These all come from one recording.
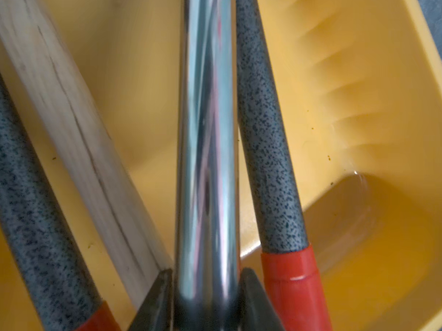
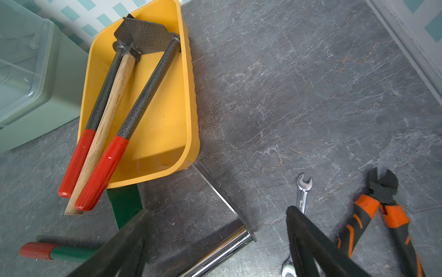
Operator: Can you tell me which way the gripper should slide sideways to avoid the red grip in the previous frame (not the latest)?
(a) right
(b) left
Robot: b
